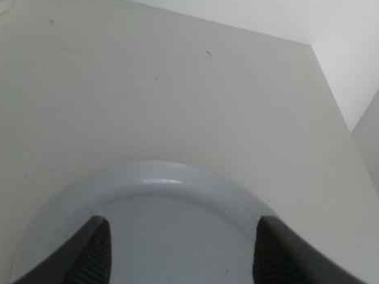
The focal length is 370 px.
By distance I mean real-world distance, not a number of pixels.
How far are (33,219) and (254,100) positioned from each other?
297 mm

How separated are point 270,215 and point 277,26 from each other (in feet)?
1.347

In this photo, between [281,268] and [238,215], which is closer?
[281,268]

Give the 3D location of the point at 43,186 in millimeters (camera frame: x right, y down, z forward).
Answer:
(-110, 34, 274)

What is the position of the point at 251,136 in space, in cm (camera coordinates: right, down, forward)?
(6.5, -0.6, 39.0)

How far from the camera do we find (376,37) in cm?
60.8

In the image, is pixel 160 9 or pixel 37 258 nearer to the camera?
pixel 37 258

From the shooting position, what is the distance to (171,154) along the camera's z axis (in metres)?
0.338

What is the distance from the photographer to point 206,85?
1.459 ft

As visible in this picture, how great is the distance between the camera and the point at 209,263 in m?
0.253

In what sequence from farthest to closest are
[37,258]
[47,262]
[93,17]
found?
1. [93,17]
2. [37,258]
3. [47,262]

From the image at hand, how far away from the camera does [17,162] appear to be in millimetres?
285

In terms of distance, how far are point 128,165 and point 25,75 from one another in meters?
0.178

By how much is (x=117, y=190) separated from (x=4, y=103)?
152mm

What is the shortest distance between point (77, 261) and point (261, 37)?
57.0 cm

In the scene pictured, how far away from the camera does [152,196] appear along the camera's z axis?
0.927ft

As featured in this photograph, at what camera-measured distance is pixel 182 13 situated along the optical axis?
1.952 feet

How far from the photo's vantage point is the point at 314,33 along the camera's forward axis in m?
0.611

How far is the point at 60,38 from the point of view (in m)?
0.444

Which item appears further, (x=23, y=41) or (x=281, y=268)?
(x=23, y=41)

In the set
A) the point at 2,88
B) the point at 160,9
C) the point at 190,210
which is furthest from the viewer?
the point at 160,9

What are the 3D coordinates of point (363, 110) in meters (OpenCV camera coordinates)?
(0.318, -0.058, 0.699)

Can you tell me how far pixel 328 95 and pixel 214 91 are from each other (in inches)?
6.51
